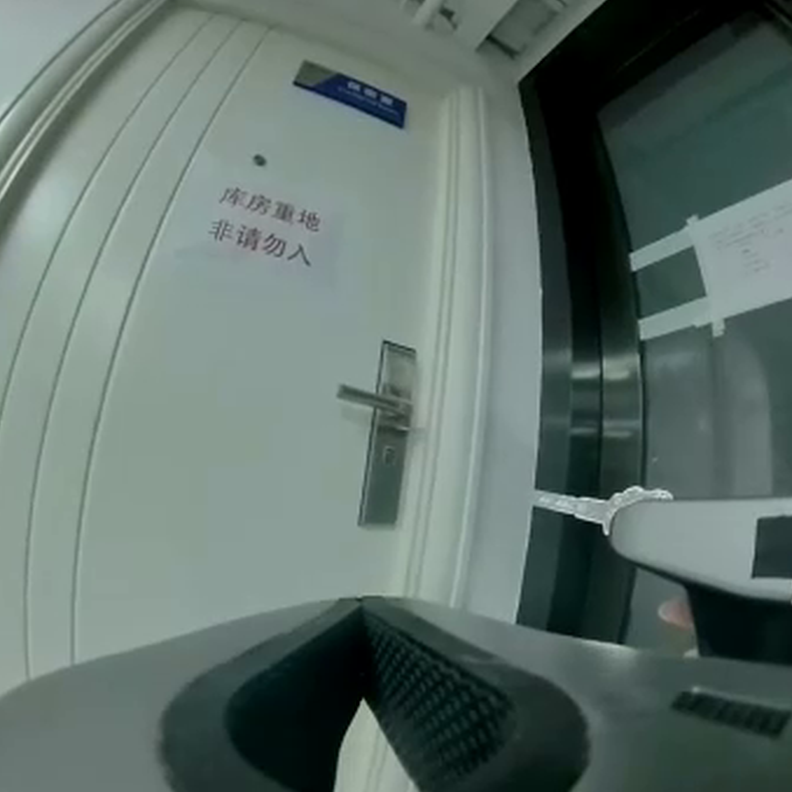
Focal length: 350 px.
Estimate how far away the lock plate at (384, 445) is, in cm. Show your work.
Actual span: about 33.4 cm
Opposite edges: (379, 525), (397, 344)
Apparent span = sqrt((397 - 379)^2 + (525 - 344)^2) = 182 px
Depth = focal length * actual span / apparent span = 350 * 33.4 / 182 = 64.2 cm
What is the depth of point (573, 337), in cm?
69.4
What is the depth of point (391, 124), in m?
0.71
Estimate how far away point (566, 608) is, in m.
0.62
